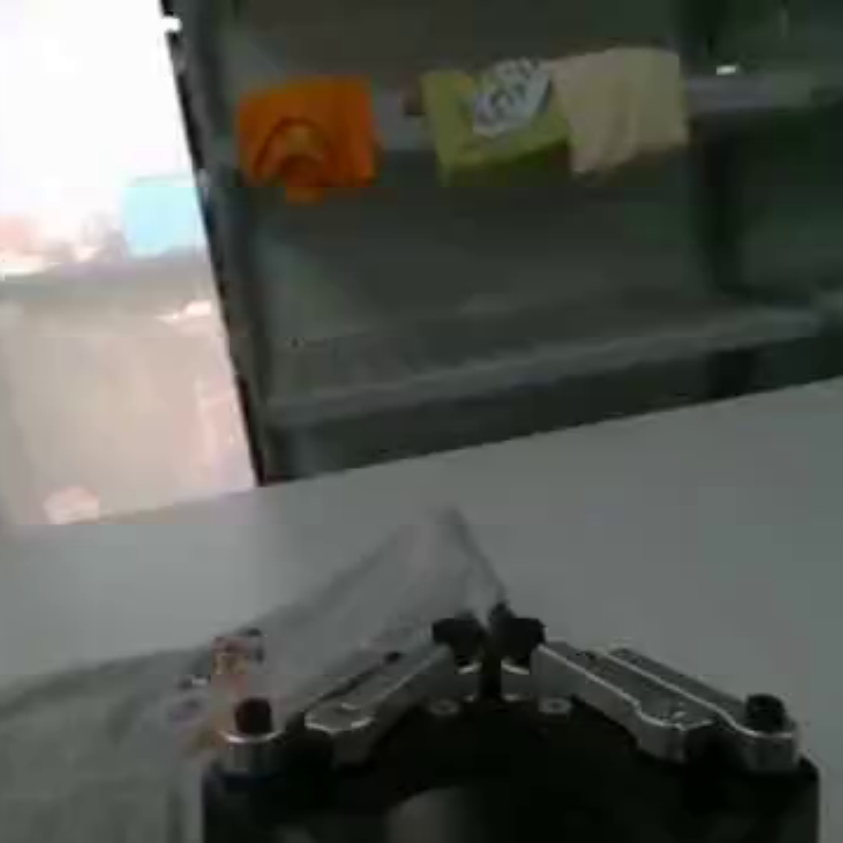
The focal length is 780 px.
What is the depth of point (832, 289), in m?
1.289
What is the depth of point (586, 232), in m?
1.524
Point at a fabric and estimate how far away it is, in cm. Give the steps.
Location: (307, 141)
Endpoints: (240, 147), (373, 132)
Size in the image = sqrt((373 - 240)^2 + (147 - 132)^2) = 134 px
Actual size: about 17.8 cm
Distance from the camera = focal length * actual size / size in the image = 780 * 17.8 / 134 = 103.6 cm
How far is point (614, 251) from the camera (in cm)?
154.3
